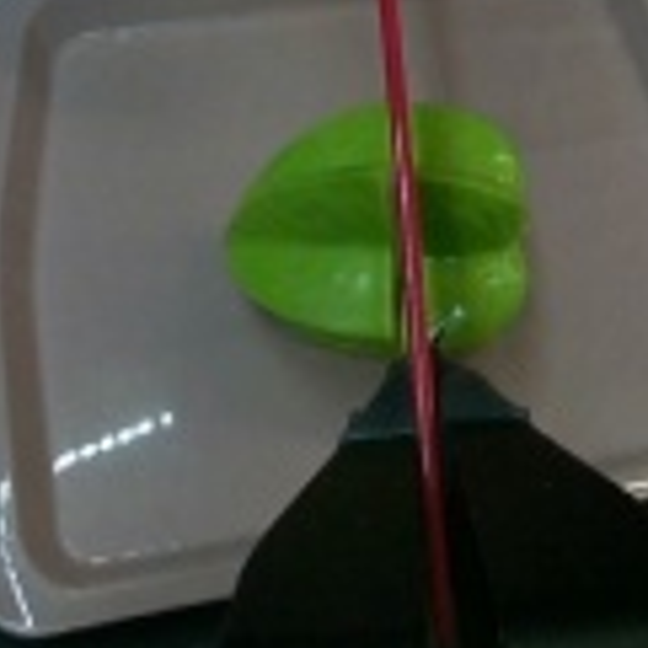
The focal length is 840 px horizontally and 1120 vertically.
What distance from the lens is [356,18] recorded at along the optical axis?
0.25m

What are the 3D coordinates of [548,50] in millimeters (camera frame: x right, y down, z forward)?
(68, -62, 246)

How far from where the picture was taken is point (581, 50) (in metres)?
0.25

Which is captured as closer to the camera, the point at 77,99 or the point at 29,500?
the point at 29,500

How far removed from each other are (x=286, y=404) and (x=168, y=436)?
2.8 cm

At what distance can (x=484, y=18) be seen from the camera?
0.817ft

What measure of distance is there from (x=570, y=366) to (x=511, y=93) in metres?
0.07

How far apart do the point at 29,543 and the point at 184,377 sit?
44 mm

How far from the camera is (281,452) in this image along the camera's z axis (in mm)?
201

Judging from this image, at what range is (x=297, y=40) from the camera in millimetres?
244

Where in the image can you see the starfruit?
(393,227)

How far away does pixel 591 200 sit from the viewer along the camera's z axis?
0.23m

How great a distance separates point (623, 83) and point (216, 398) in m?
0.14

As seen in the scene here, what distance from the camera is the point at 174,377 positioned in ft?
0.68

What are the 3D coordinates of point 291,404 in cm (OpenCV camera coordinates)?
(-0.7, 1.4, 20.5)

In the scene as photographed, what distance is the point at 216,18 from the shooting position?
24.5 cm
